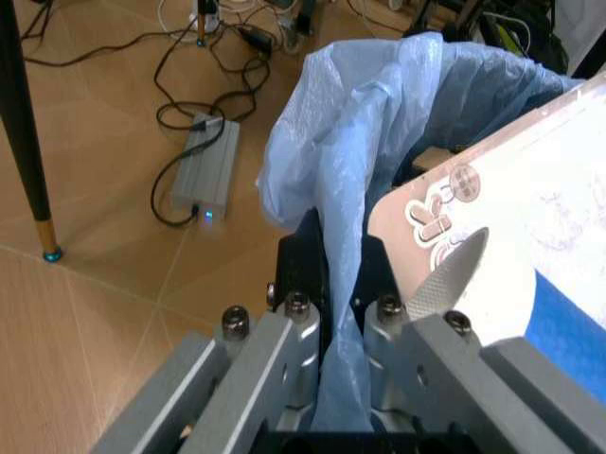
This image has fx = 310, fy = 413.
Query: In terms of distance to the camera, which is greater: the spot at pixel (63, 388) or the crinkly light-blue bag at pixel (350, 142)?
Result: The farther one is the spot at pixel (63, 388).
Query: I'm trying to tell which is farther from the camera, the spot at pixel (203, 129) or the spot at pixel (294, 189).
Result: Farther: the spot at pixel (203, 129)
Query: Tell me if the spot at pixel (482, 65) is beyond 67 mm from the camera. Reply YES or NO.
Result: YES
